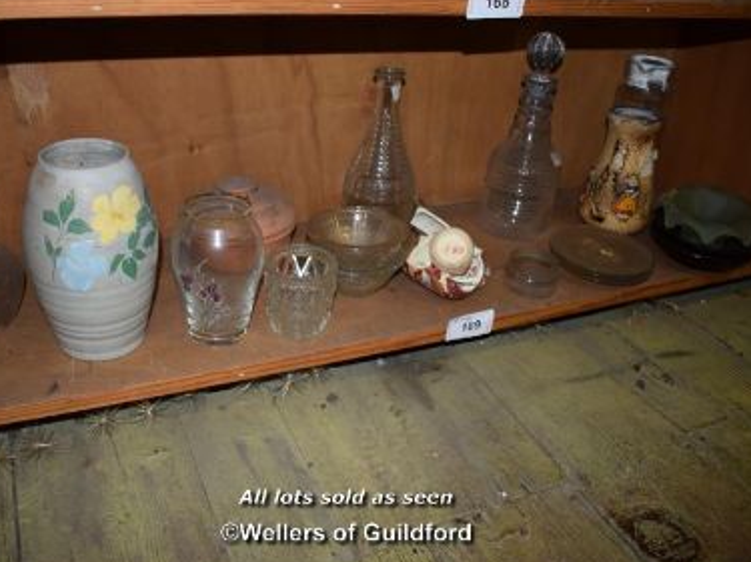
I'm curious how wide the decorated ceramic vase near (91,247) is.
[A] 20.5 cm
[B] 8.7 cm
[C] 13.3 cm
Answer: [C]
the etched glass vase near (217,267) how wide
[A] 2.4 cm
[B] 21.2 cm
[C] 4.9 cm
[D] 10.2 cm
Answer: [D]
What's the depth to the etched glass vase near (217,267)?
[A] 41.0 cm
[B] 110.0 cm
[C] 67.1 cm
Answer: [B]
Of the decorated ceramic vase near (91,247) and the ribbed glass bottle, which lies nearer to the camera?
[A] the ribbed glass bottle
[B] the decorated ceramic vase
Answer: [B]
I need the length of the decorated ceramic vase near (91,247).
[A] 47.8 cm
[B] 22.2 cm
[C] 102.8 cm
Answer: [B]
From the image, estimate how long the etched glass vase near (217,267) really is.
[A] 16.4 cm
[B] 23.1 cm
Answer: [A]
